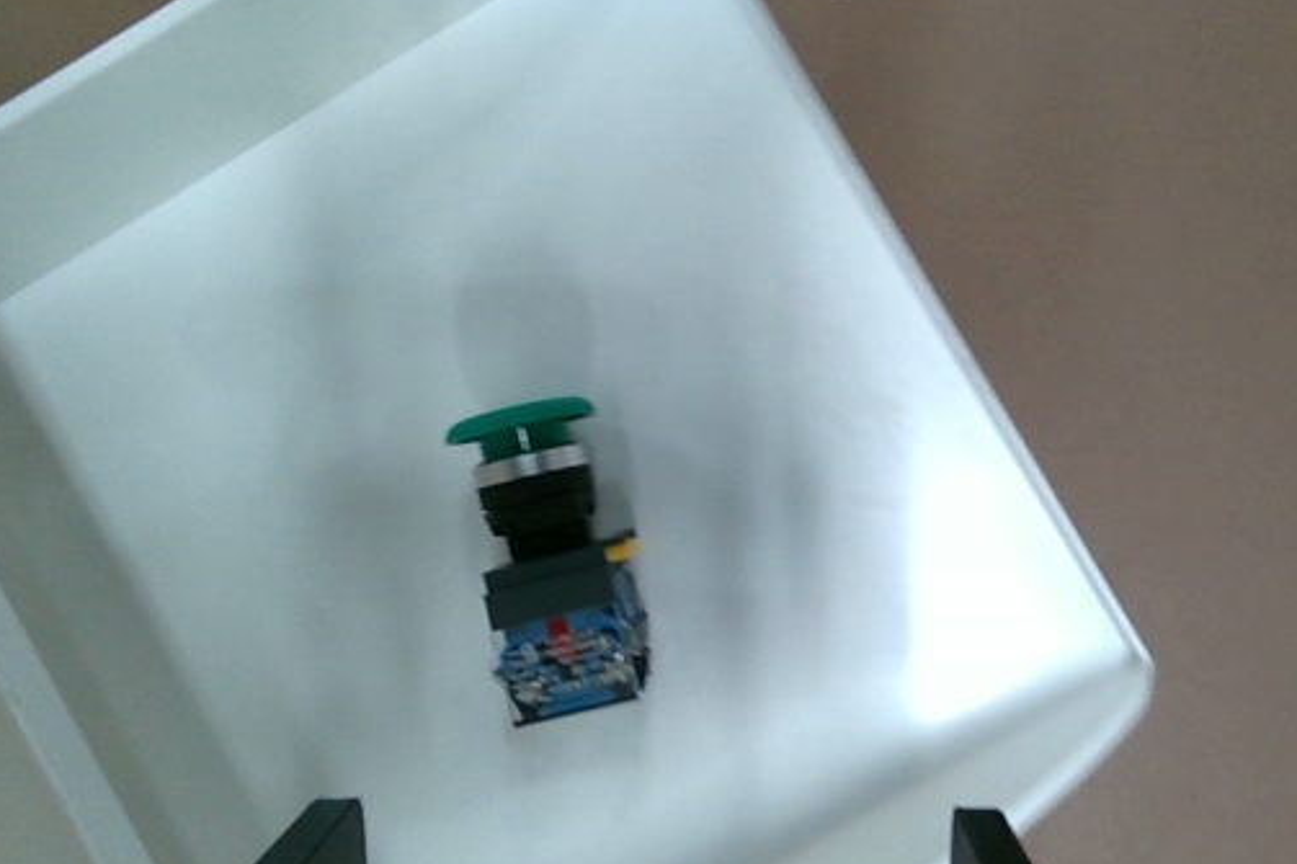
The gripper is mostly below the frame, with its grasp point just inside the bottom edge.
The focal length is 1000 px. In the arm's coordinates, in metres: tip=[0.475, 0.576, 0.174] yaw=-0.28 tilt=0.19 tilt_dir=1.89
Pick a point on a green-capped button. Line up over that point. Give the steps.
Green-capped button: pixel (545, 542)
Going straight down, the gripper lands at: (736, 702)
Gap right in the picture ≈ -0.044 m
Gap up in the picture ≈ 0.046 m
Picture right, in the arm's axes = (cos(yaw), sin(yaw)) = (cos(-0.28), sin(-0.28)) = (0.961, -0.276)
Picture up, in the arm's axes = (-sin(yaw), cos(yaw)) = (0.276, 0.961)
Move = gap right × picture right + gap up × picture up = -0.044 × (0.961, -0.276) + 0.046 × (0.276, 0.961) = (-0.030, 0.056) m
New position = tip + move = (0.475, 0.576) + (-0.030, 0.056) = (0.445, 0.632) m
Distance to move = √((-0.030)² + 0.056²) = 0.064 m
Lined up already (within 0.02 m)? 0.064 ≥ 0.02, so no
